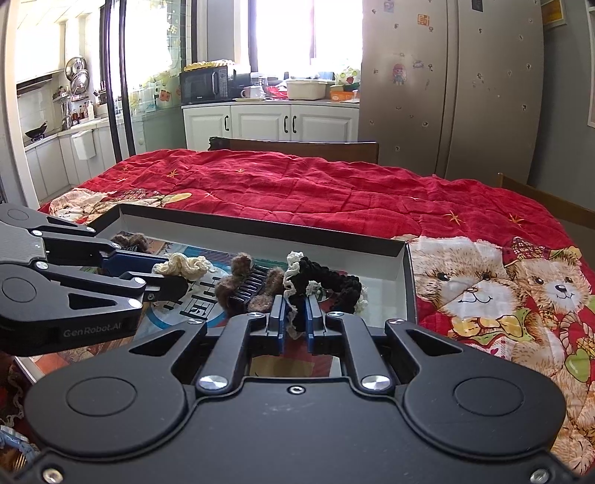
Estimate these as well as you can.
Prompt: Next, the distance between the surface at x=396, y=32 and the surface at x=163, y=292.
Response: 130.7 centimeters

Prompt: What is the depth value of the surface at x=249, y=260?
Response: 19.8 centimeters

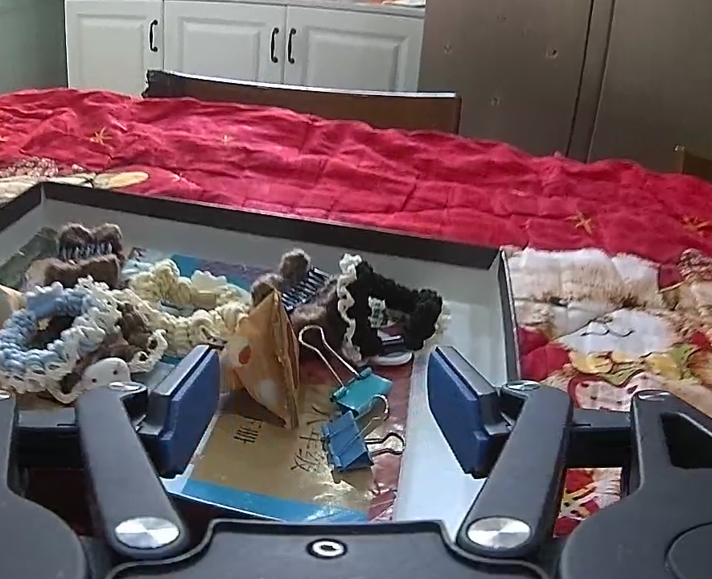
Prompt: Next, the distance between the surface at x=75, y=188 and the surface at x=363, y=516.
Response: 29.5 centimeters

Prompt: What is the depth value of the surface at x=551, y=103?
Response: 133.8 centimeters

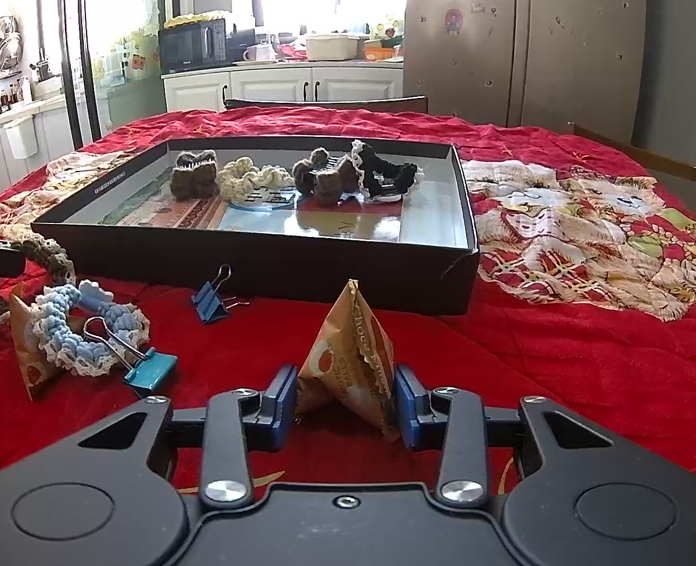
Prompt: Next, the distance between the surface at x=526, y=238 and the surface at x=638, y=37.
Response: 142.8 centimeters

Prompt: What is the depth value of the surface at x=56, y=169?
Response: 48.1 centimeters

